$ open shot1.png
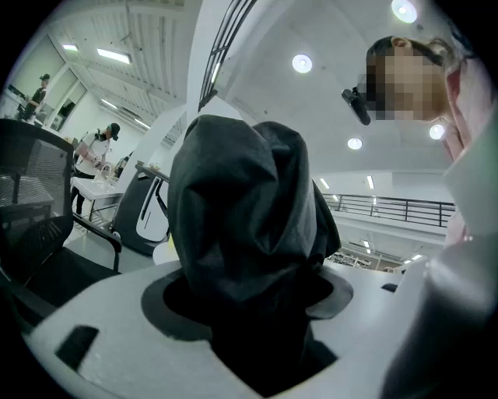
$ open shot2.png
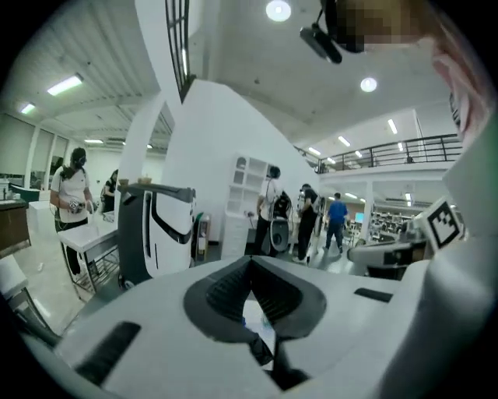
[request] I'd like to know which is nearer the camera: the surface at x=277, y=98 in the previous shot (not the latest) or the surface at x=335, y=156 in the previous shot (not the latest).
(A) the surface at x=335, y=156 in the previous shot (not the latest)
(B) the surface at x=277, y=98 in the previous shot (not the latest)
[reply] B
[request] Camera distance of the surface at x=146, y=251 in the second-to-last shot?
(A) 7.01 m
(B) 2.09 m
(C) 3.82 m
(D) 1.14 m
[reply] D
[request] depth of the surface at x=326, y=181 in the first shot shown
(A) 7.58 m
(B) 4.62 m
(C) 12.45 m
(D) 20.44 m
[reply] A
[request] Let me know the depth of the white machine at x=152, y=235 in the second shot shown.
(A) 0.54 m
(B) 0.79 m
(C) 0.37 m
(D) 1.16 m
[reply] B
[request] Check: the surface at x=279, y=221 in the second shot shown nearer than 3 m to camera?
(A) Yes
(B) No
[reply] A
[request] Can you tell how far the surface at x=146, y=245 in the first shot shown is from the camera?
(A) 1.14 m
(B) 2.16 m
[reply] A
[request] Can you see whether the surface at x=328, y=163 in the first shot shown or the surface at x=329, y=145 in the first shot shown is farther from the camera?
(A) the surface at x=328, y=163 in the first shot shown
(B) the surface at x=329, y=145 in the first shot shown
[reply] A
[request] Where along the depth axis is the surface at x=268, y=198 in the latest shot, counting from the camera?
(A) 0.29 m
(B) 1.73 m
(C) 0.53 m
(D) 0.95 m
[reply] B
